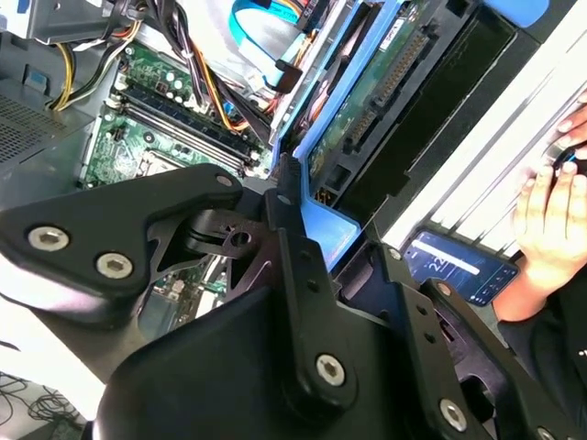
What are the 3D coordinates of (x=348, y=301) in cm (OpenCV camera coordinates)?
(2.0, 3.0, 13.0)

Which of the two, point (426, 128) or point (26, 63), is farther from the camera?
point (26, 63)

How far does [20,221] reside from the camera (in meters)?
0.066

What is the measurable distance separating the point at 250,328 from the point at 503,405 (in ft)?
0.222

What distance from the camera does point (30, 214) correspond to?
68 mm

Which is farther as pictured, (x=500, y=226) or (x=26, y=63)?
(x=500, y=226)

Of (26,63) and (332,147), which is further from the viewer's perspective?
(26,63)

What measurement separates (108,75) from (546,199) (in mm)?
482

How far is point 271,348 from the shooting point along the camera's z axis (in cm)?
7.2

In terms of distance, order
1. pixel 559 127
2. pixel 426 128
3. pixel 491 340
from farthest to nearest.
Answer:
pixel 559 127 → pixel 426 128 → pixel 491 340

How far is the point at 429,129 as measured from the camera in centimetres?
13.0

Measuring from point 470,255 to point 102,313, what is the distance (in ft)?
1.565

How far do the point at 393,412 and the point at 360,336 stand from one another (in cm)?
1.8

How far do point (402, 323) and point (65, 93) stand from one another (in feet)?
1.232

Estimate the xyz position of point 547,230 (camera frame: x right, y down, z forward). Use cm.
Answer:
(29.1, 1.6, 41.0)

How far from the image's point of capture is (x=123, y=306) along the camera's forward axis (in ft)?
0.216

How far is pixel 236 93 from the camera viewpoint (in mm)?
313

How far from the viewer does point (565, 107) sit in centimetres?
37.9

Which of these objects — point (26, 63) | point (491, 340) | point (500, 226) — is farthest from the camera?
point (500, 226)

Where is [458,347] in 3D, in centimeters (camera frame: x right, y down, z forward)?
(5.0, 4.0, 10.9)

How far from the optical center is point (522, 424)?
0.081 metres

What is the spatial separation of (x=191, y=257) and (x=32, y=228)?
0.154 feet

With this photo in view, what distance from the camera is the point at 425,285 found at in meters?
0.124
